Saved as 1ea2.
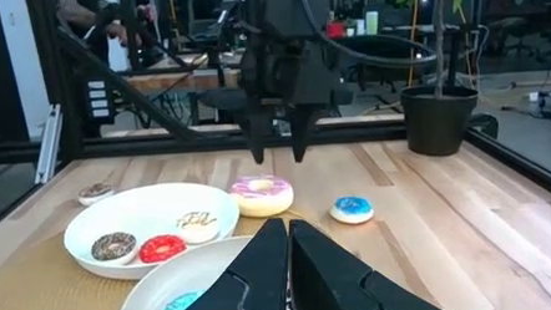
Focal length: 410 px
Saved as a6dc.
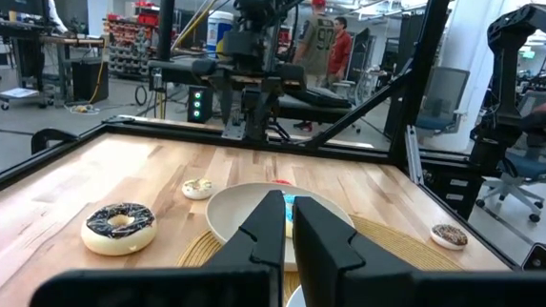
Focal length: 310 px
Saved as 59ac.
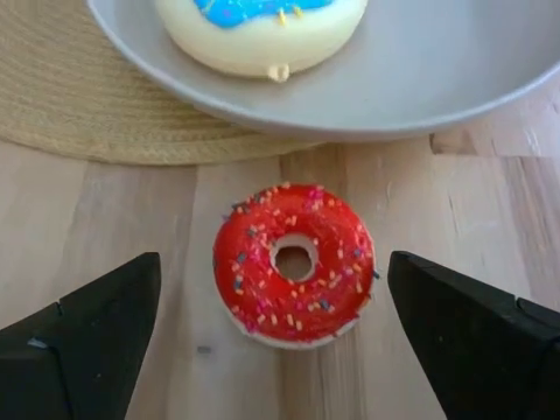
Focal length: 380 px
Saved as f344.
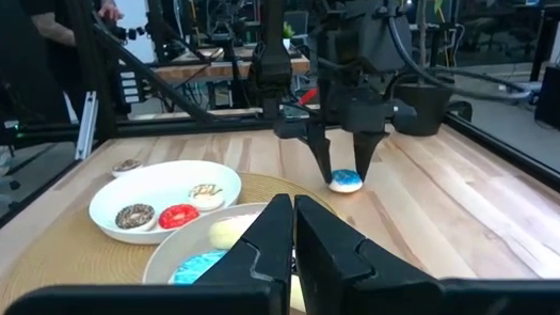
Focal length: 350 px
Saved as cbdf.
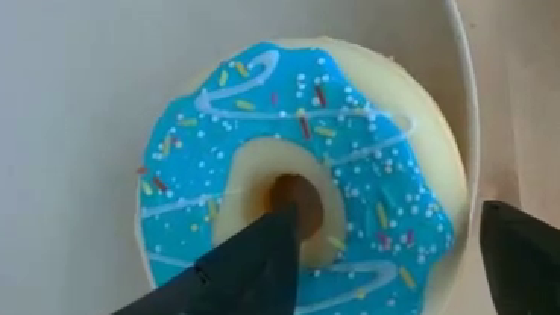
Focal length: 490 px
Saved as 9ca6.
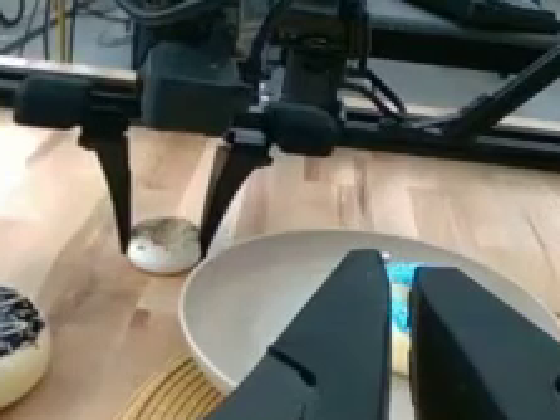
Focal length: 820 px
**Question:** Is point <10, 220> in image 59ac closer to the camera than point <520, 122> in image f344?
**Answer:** Yes

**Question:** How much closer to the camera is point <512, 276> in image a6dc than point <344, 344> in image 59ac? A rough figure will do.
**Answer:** 3 inches

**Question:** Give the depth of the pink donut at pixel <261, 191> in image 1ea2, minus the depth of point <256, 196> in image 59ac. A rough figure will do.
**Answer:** 16 inches

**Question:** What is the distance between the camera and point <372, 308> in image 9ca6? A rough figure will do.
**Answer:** 3 inches

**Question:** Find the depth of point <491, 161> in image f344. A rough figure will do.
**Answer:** 22 inches

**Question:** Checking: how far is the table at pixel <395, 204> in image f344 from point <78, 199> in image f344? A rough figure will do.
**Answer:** 17 inches

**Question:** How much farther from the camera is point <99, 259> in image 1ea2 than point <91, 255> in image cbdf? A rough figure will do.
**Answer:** 9 inches

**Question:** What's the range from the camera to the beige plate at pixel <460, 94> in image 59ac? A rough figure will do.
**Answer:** 5 inches

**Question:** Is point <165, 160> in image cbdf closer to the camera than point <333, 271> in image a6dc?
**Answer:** No

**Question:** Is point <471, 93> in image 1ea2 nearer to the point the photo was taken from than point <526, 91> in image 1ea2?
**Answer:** Yes

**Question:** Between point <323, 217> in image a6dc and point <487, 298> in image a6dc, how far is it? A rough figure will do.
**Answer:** 2 inches

